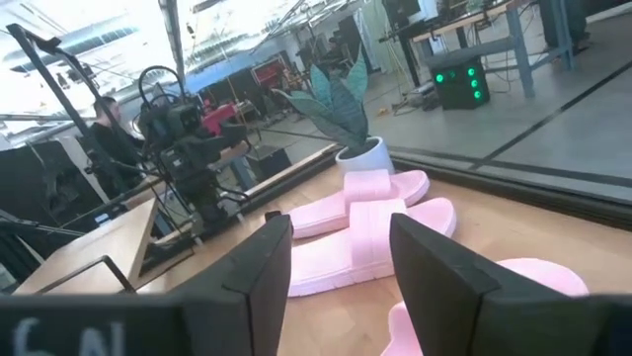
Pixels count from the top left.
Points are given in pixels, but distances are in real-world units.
Checking: how far is point [118, 204] from point [220, 78]? I get 3.00 m.
Distance of point [118, 204] from the lens? I'd say 1.95 m.
Would you say point [492, 132] lies more than 2 m from where the camera is? Yes or no? Yes
How much distance separates the camera from point [574, 120]? About 2.42 m from the camera.
